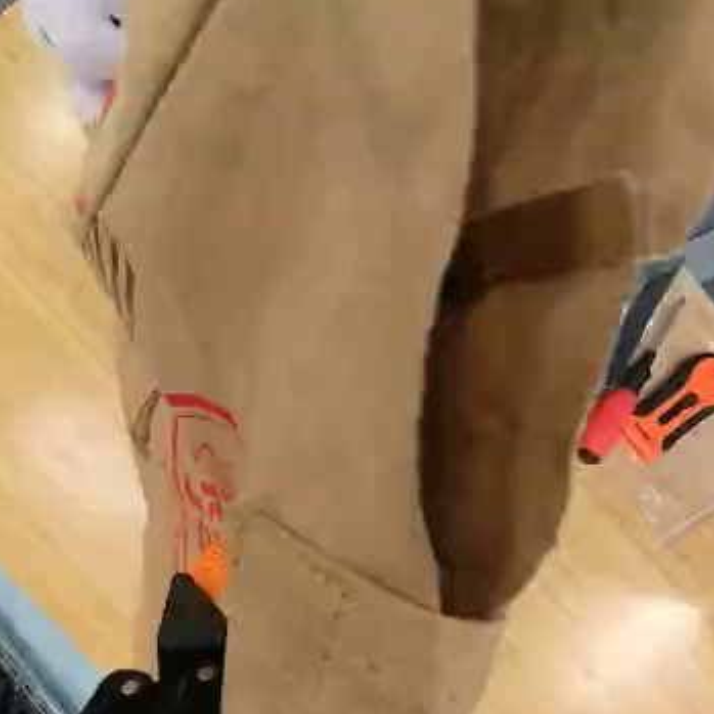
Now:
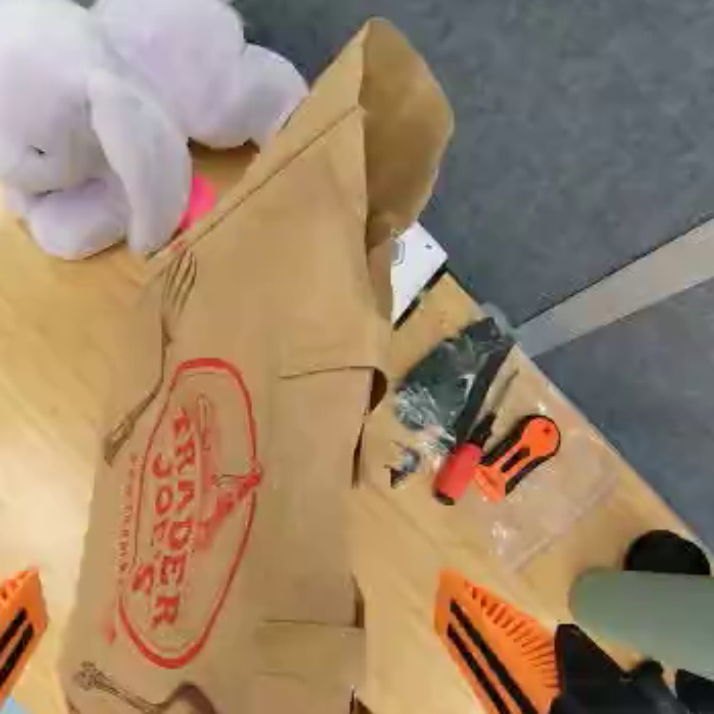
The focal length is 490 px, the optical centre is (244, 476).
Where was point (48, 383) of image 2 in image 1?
[120, 318]
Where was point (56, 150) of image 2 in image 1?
[134, 13]
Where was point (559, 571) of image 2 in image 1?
out of view
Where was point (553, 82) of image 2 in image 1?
out of view
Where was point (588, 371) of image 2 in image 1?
out of view
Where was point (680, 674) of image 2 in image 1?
out of view
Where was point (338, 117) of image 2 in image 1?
out of view
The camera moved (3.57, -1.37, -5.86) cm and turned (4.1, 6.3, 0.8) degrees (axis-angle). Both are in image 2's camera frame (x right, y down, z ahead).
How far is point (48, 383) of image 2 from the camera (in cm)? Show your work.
In image 1: (120, 318)
Lens distortion: small
With the camera's turn undone = (120, 318) rotated by (-4.1, -6.3, -0.8) degrees = (62, 353)
Shift in y = 353 - 383 = -30 px
Pixels from centre = 353 - 476 = -123 px
Depth = (focal length * move down - pixels from centre * move ahead) / shift = (490 * (-1.37) - (-123) * (-5.86)) / (-30) = (-671.3 - 720.78) / (-30) = -1392.08 / (-30) = 46.4 cm
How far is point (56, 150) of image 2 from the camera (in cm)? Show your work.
In image 1: (134, 13)
Lens distortion: too large to triangulate
Estimated depth ≈ 34.6 cm
